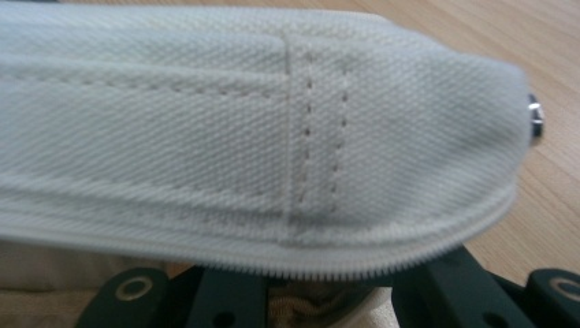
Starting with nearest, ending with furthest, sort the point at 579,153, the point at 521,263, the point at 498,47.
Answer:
the point at 521,263 → the point at 579,153 → the point at 498,47

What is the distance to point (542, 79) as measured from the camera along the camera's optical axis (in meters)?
0.149

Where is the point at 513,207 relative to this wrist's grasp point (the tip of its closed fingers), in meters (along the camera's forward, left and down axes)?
(0.006, -0.081, 0.011)

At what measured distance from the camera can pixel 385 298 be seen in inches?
3.73

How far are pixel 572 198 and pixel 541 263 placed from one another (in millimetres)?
33

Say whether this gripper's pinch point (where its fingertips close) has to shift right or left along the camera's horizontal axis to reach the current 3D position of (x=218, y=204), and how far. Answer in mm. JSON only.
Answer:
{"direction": "left", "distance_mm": 19}

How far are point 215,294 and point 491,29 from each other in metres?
0.197

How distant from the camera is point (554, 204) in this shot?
0.390 feet

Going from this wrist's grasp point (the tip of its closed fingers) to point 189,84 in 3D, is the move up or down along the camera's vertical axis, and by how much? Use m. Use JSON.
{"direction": "up", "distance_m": 0.017}

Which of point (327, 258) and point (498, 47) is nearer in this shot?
point (327, 258)

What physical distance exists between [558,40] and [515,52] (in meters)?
0.027

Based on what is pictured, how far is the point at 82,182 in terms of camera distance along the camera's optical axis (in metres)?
0.041

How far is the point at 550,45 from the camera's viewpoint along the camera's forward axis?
0.524 ft

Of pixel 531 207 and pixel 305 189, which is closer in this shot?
pixel 305 189

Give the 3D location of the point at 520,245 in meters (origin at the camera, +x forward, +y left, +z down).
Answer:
(0.112, -0.087, 0.031)

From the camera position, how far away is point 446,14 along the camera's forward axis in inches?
6.83

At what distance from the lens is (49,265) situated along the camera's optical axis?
0.098 m

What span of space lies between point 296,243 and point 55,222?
35mm

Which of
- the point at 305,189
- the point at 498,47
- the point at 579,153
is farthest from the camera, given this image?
the point at 498,47

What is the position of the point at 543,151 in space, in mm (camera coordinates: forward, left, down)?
(131, -113, -6)

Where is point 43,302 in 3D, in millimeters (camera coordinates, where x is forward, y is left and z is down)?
(94, 78, 44)

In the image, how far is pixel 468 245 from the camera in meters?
0.112

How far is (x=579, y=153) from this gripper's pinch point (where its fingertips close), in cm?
12.0

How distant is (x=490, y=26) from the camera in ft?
0.550

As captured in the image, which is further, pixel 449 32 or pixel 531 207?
pixel 449 32

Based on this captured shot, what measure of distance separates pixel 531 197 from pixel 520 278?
0.035 m

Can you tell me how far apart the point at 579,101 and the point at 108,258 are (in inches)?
8.38
